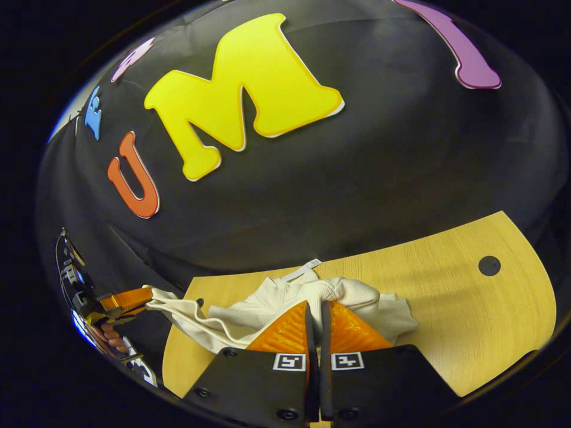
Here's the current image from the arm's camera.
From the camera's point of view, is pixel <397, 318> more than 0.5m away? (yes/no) no
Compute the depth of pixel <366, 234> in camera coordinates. 0.410m
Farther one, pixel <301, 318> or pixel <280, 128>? pixel <280, 128>
